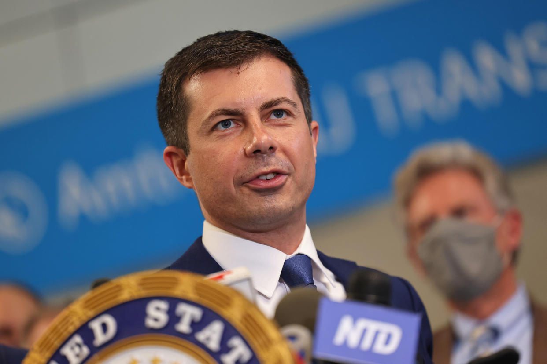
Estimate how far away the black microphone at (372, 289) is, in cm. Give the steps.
Edges: (346, 287), (392, 287)
Real size across the line of sight ≈ 4.4 cm
Size in the image = 392 - 346 = 46 px
Focal length ≈ 2270 px
Depth = focal length * real size / size in the image = 2270 * 4.4 / 46 = 217.1 cm
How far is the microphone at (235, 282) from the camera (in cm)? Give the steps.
Edges: (206, 276), (255, 302)
Real size across the line of sight ≈ 5.5 cm
Size in the image = sqrt((255 - 206)^2 + (302 - 276)^2) = 55 px
Depth = focal length * real size / size in the image = 2270 * 5.5 / 55 = 227.0 cm
